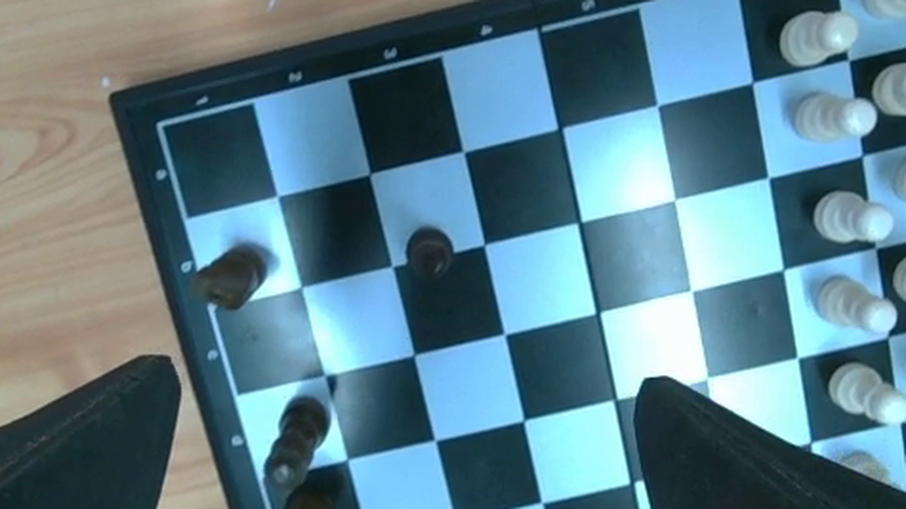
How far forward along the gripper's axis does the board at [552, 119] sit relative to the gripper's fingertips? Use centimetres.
13.3 centimetres

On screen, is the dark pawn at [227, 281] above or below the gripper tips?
Above

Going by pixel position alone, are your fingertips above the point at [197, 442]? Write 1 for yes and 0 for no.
1

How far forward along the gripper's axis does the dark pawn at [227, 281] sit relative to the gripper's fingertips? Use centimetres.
7.6 centimetres

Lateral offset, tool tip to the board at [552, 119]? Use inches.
Right by 1.8 inches

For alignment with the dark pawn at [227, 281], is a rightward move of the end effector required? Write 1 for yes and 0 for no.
0

